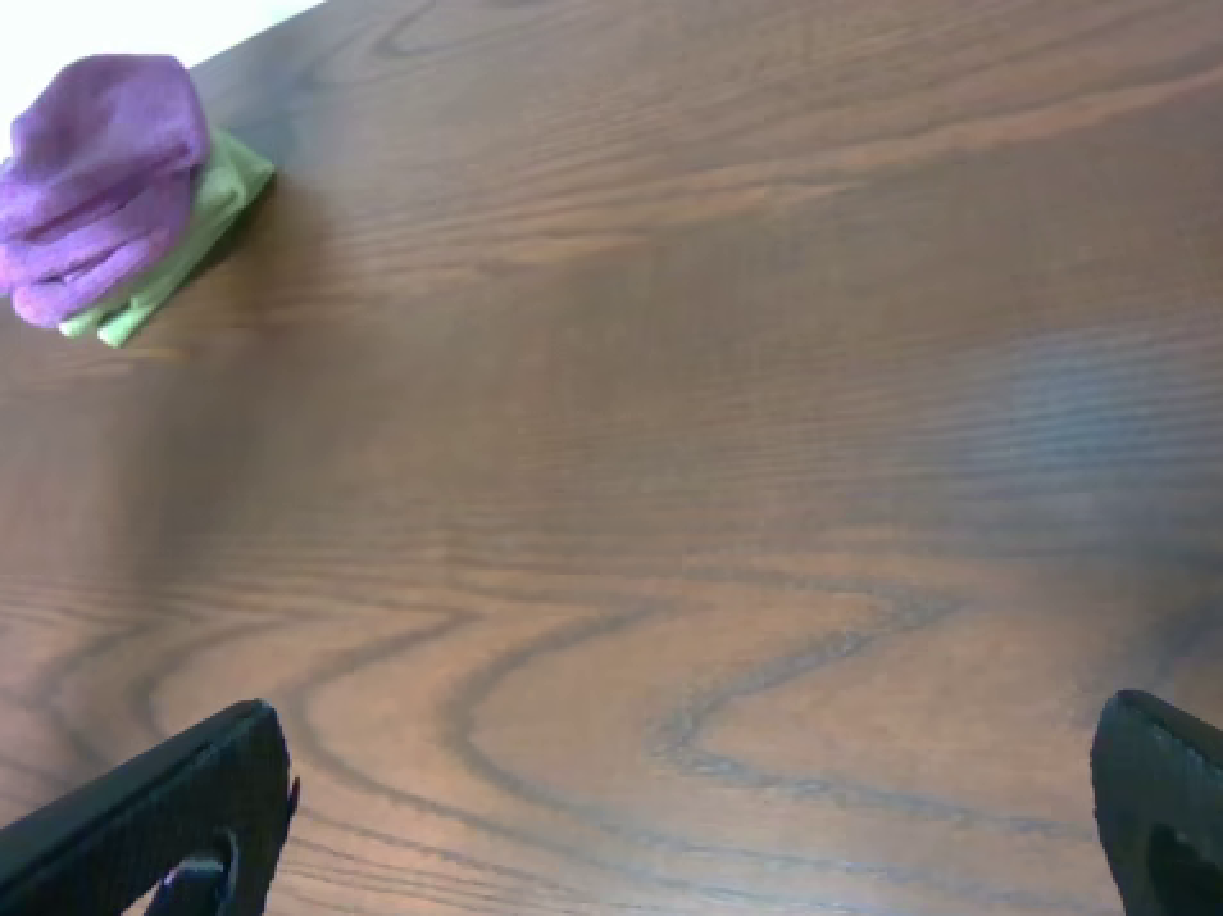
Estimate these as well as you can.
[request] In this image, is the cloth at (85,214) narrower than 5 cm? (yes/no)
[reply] No.
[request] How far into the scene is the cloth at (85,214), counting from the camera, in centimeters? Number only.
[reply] 52.9
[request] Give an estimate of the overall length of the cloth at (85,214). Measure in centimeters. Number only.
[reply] 18.9
